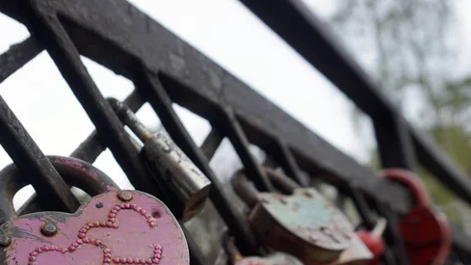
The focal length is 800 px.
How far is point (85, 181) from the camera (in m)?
0.344
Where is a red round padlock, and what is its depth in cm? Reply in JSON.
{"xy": [422, 227], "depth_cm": 72.2}
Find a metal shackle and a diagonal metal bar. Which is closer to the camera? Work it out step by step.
Metal shackle: pixel (17, 182), depth ≈ 33.0 cm
Diagonal metal bar: pixel (89, 93), depth ≈ 37.1 cm
Depths: 33.0 < 37.1
Closer: metal shackle
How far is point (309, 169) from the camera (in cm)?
59.4
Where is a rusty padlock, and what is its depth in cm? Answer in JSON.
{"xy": [87, 263], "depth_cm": 29.3}
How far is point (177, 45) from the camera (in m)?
0.444
